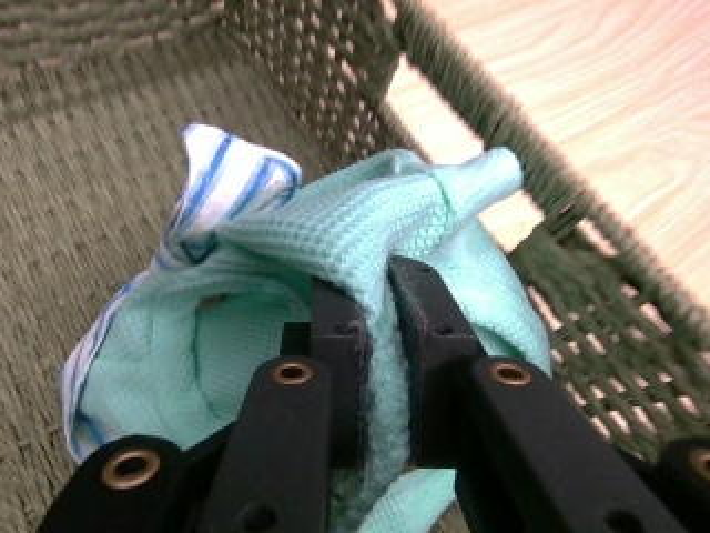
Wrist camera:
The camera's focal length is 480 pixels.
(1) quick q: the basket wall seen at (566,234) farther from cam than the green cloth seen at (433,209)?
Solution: Yes
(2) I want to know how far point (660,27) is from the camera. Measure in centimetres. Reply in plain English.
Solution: Point (660,27) sits 40.3 cm from the camera.
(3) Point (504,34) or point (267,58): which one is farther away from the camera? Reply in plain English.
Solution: Ranking point (504,34) and point (267,58) by depth, the farther comes out as point (504,34).
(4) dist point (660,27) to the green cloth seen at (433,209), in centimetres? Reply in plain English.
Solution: Measured in 3D, the distance from point (660,27) to the green cloth seen at (433,209) is 40.9 cm.
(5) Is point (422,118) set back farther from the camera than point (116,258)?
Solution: Yes
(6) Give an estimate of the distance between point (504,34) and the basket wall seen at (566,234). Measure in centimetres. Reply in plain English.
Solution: The straight-line distance between point (504,34) and the basket wall seen at (566,234) is 26.8 cm.
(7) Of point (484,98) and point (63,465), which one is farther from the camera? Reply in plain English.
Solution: Between point (63,465) and point (484,98), the greater distance from the camera belongs to point (63,465).
